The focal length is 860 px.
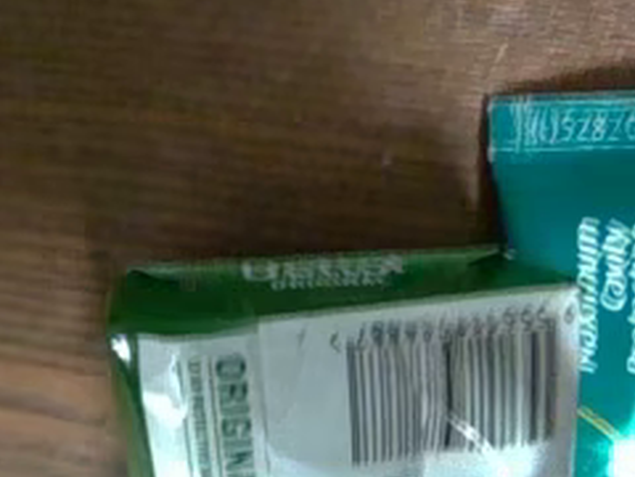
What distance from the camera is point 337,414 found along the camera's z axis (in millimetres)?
95

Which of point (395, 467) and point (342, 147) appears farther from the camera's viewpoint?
point (342, 147)

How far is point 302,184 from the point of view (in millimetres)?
125

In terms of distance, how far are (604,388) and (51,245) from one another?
0.263ft

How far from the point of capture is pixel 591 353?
0.402ft

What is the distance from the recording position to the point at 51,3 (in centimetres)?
11.7

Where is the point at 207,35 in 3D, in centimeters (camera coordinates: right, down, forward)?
(-1.6, -2.8, 12.0)

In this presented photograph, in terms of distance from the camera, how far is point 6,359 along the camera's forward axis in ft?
0.408

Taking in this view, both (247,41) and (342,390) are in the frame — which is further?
(247,41)

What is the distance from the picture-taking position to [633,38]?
127mm

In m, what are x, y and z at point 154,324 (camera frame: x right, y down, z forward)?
(-0.018, 0.009, 0.092)

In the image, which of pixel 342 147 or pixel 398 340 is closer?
pixel 398 340

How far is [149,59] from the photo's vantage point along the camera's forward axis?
12.0 cm

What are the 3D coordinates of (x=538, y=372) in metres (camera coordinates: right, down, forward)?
(0.025, 0.015, 0.102)

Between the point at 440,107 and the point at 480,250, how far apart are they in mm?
21

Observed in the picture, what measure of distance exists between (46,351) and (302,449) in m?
0.050

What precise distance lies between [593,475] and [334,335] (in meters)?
0.052

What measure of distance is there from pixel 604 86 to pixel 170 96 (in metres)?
0.061

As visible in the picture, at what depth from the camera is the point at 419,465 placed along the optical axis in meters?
0.099

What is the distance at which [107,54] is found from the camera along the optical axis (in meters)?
0.119

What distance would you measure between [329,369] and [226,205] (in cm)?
3.8
